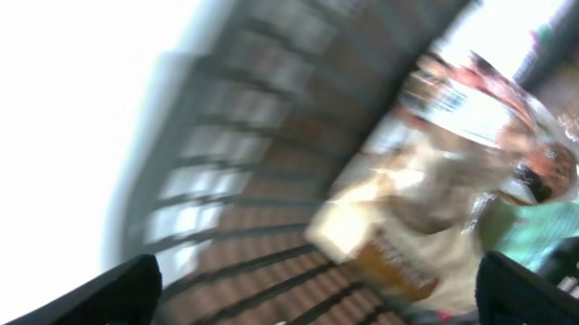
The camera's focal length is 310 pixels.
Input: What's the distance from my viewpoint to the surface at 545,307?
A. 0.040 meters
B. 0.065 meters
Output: B.
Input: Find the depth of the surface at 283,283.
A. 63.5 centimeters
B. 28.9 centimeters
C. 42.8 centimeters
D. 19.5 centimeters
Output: B.
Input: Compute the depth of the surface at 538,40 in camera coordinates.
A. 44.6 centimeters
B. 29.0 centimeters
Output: B.
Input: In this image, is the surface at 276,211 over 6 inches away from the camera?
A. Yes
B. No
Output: A.
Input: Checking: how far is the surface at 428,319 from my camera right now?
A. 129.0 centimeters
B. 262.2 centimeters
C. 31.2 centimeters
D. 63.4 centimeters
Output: C.
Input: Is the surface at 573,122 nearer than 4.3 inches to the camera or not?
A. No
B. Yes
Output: A.
